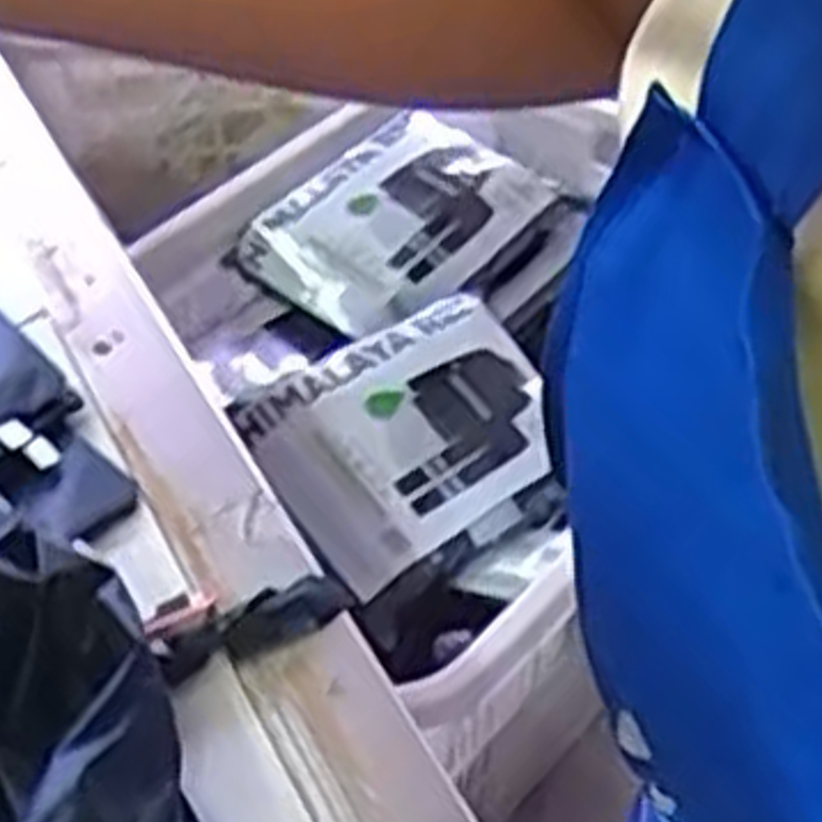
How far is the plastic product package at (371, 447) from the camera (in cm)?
148.7
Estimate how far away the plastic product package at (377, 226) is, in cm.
171.2
